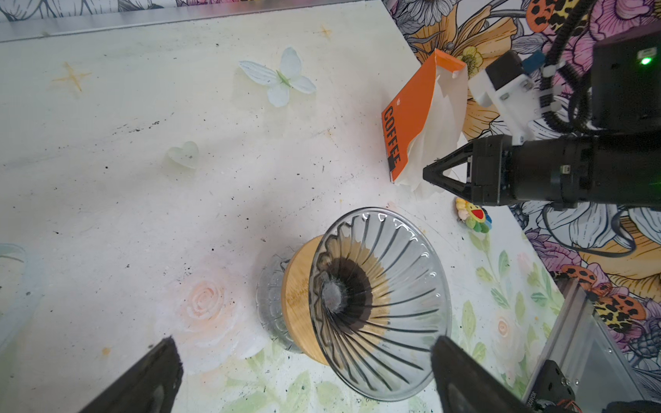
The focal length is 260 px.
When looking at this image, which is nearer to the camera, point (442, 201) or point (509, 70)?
point (509, 70)

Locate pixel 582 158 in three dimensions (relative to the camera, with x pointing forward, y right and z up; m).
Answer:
(0.242, 0.214, 0.038)

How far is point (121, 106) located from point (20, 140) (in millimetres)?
93

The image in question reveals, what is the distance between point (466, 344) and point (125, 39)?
0.609m

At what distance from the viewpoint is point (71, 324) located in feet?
0.680

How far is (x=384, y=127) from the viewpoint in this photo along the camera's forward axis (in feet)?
1.510

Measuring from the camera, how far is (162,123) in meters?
0.290

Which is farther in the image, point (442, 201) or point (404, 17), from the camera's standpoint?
point (404, 17)

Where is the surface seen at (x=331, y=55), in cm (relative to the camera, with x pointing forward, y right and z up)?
(45.5, -0.1, 24.7)

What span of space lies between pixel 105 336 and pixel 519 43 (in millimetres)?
738

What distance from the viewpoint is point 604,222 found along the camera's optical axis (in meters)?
0.543

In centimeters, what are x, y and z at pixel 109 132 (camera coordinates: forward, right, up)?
(26.1, -24.1, 7.5)

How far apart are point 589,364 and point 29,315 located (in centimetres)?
84.2

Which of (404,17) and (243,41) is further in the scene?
(404,17)

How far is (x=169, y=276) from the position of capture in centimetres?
25.2

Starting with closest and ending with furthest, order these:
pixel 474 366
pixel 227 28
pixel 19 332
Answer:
pixel 474 366 < pixel 19 332 < pixel 227 28

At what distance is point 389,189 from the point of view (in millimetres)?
430

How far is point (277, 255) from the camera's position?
12.28 inches

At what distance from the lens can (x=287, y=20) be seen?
432 millimetres

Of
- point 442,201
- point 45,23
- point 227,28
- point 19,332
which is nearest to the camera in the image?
point 19,332

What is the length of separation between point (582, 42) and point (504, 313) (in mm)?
435

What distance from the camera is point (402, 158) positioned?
409 millimetres

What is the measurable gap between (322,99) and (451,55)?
1.196 feet
